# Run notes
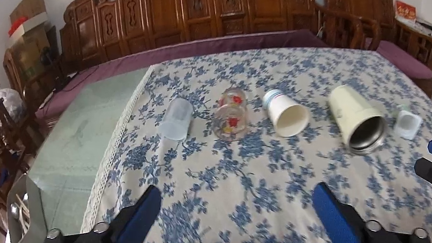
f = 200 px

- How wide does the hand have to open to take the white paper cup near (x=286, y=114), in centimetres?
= 6.1
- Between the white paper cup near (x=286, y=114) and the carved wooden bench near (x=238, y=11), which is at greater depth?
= carved wooden bench
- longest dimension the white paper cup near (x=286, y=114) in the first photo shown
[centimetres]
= 9.7
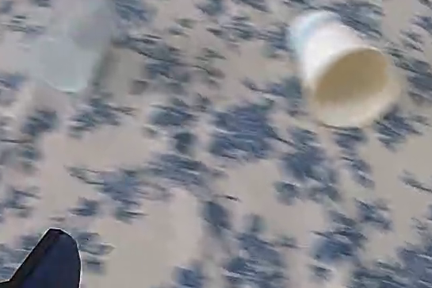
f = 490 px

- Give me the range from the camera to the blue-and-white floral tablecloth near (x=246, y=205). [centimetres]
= 30.7
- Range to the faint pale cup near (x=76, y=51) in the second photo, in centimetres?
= 35.8
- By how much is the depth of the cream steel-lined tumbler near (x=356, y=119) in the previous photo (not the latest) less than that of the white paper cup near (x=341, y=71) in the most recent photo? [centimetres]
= 7.2
